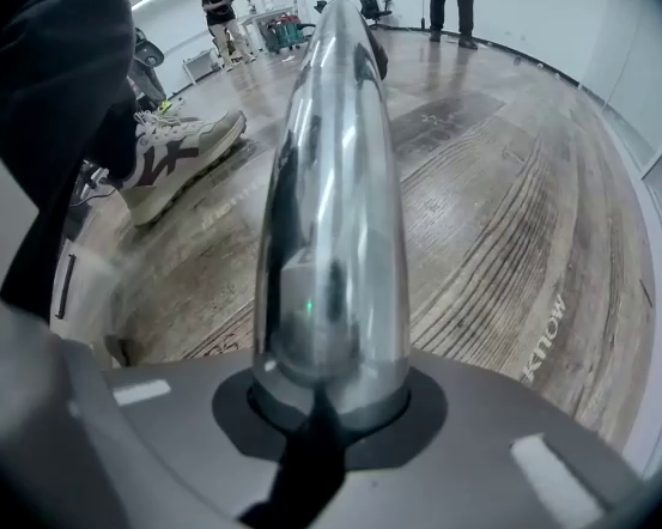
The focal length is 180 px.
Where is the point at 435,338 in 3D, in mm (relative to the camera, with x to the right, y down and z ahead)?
(78, 57, 123)

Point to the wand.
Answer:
(334, 187)

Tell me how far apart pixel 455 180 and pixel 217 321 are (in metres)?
0.284

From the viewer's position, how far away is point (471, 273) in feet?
0.431

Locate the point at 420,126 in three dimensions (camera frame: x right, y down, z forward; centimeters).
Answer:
(13.1, -20.0, 20.7)

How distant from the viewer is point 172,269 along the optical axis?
192mm

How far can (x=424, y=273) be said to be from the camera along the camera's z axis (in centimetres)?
14.1

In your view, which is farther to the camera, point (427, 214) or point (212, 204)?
point (212, 204)

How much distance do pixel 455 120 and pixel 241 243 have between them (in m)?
0.356

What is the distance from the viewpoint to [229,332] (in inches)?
5.85

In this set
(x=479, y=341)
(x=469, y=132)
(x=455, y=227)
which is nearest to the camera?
(x=479, y=341)

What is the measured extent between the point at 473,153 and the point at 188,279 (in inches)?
14.98

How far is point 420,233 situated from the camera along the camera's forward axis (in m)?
0.153

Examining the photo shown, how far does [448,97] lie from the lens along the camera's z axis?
0.233m

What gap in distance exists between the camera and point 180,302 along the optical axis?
171mm

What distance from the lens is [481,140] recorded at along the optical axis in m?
0.178

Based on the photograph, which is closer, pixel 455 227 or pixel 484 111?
pixel 455 227

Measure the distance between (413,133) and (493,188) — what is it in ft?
0.428
